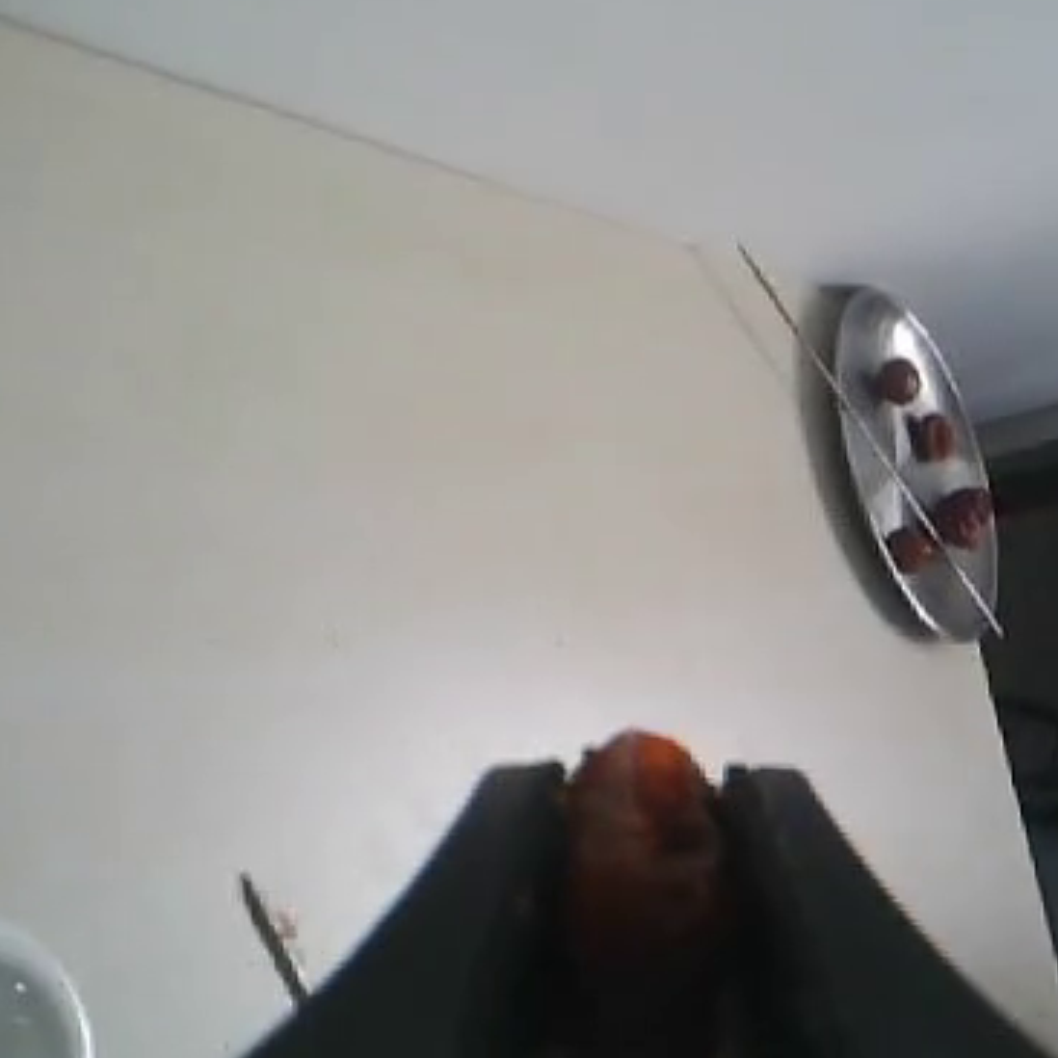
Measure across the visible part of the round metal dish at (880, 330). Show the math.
True size: about 20.1 cm
Edge pixels: (871, 290), (958, 638)
Size in pixels = sqrt((958 - 871)^2 + (638 - 290)^2) = 359 px
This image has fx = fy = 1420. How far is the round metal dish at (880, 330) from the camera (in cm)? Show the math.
Distance = focal length * true size / size in pixels = 1420 * 20.1 / 359 = 79.5 cm
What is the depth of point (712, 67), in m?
0.49
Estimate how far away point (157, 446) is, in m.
0.37
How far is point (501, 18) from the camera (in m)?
0.42
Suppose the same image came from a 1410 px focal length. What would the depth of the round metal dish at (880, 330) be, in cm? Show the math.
Distance = focal length * true size / size in pixels = 1410 * 20.1 / 359 = 78.9 cm
